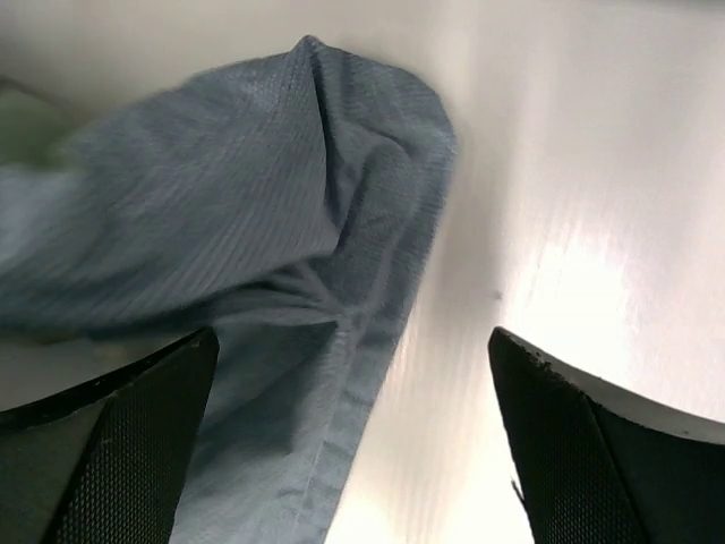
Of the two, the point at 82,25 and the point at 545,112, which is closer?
the point at 545,112

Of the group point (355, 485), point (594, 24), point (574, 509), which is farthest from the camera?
point (355, 485)

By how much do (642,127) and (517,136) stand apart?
54mm

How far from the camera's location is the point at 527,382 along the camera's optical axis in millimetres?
114

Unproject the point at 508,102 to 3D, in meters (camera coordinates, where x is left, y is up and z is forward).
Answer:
(-0.069, 0.082, 0.209)

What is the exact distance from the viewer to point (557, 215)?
0.210 metres

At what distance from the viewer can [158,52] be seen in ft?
0.821

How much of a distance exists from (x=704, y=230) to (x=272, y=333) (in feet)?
0.663

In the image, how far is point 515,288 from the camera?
0.719ft

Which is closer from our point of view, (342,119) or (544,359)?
(544,359)

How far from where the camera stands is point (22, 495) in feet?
0.215

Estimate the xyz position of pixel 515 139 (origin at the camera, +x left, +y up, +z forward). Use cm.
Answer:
(-7.3, 6.4, 21.0)

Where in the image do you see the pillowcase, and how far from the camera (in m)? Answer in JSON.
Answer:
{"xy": [261, 227], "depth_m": 0.201}

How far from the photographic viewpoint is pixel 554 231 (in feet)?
0.693

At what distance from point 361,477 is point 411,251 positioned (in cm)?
13.5

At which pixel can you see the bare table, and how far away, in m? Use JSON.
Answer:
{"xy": [566, 170], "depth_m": 0.206}

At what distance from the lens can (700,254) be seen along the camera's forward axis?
0.197 m

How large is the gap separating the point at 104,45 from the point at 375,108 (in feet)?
0.573

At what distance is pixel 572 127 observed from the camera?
0.666 ft
